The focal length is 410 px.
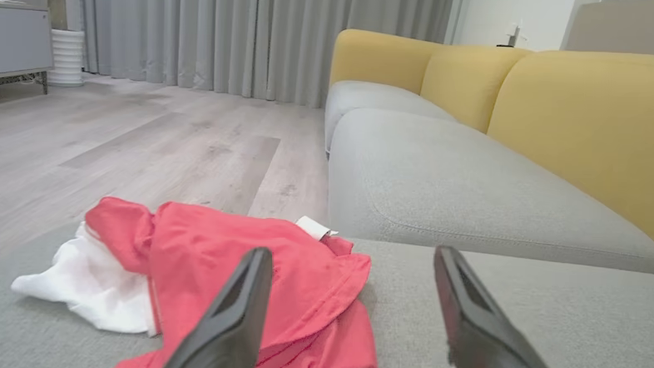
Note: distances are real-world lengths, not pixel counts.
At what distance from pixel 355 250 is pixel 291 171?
1466 mm

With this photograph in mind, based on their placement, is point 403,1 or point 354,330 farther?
point 403,1

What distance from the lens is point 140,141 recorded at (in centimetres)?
199.5

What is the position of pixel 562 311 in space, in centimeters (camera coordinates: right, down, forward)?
(20.8, 11.2, 33.3)

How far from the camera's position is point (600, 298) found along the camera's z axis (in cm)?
36.8

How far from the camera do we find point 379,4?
138.67 inches

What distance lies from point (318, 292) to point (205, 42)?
3713mm

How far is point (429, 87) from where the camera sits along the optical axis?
2583 mm

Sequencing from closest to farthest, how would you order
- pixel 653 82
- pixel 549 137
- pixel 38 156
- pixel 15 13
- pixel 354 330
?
pixel 354 330 < pixel 653 82 < pixel 549 137 < pixel 38 156 < pixel 15 13

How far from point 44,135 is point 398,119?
1.573 meters

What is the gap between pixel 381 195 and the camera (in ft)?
2.312

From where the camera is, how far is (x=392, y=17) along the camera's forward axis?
3555 mm

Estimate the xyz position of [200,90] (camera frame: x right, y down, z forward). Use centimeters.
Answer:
(-107.0, -78.6, 362.5)

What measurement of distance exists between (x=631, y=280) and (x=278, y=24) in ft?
11.576

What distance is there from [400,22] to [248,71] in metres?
1.364

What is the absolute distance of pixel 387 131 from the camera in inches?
44.56

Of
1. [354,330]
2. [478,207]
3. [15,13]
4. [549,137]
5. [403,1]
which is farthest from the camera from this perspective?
[403,1]

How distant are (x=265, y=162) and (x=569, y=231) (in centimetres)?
147.2

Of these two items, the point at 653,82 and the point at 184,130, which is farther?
the point at 184,130

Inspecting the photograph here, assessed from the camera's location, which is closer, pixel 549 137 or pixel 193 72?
pixel 549 137

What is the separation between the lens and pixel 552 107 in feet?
3.961

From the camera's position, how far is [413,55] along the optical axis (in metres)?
2.757

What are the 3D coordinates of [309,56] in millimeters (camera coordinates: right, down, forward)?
(-145, -1088, 3644)
